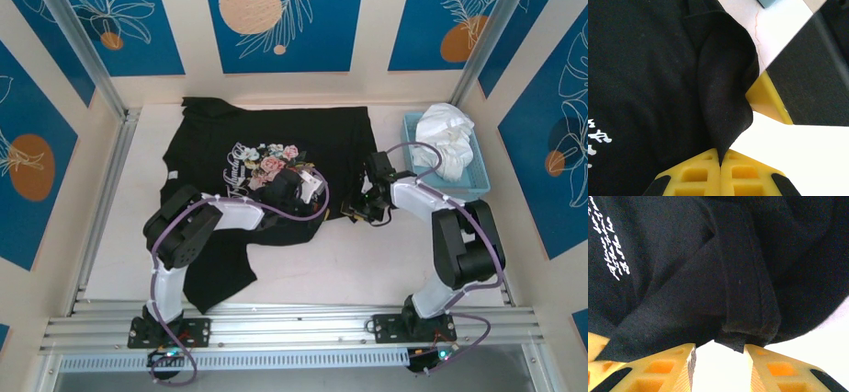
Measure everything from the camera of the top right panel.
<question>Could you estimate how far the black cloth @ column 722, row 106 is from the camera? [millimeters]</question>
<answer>111 mm.</answer>
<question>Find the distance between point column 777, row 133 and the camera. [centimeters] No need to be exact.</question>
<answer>18 cm.</answer>
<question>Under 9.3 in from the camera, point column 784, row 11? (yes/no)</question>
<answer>No.</answer>
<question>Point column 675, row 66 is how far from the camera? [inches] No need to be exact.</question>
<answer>5 in.</answer>
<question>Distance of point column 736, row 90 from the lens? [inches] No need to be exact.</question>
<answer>5 in.</answer>
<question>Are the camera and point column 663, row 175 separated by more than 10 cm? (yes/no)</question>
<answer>No.</answer>
